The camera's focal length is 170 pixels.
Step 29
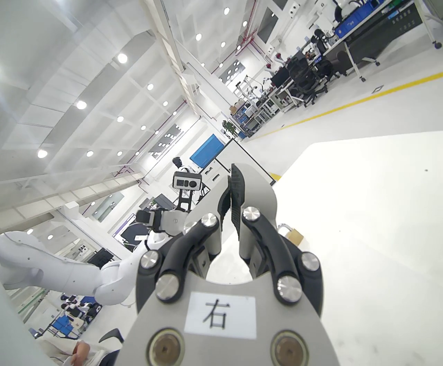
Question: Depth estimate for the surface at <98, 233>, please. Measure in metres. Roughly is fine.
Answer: 4.0 meters

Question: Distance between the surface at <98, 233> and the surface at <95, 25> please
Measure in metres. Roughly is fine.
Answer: 4.2 meters

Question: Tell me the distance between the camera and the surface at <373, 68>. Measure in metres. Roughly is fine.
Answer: 2.4 meters

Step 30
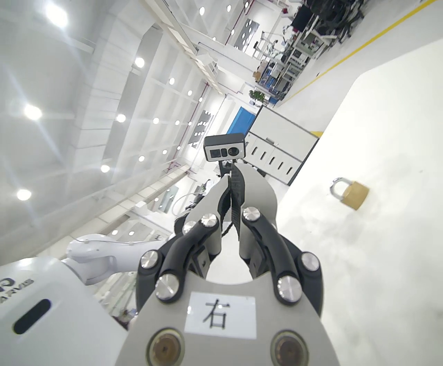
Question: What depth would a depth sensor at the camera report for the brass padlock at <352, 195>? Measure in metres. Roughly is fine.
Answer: 0.3 meters

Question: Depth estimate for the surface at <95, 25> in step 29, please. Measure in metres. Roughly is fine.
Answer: 2.3 meters

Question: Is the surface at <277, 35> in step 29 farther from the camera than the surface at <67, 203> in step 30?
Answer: Yes

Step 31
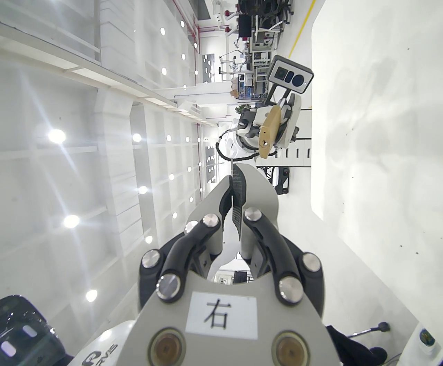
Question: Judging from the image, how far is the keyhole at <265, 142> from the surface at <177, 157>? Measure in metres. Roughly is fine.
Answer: 5.4 meters

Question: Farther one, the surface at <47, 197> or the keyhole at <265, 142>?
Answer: The surface at <47, 197>

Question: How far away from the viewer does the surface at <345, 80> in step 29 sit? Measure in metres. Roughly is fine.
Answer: 3.0 meters

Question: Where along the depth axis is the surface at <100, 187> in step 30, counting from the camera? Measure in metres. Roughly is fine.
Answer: 4.1 meters

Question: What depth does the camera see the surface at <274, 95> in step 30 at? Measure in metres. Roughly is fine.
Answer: 5.5 meters

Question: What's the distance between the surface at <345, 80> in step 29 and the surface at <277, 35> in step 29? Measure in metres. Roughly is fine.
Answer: 3.2 meters

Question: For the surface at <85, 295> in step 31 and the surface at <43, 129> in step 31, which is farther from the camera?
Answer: The surface at <85, 295> in step 31

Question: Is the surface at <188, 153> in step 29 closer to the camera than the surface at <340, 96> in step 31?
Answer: No

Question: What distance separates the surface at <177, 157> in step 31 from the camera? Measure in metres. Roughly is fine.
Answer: 5.4 meters

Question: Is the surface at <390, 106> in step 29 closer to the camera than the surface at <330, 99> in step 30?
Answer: Yes

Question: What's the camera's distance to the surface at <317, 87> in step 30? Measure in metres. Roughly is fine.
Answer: 3.1 meters

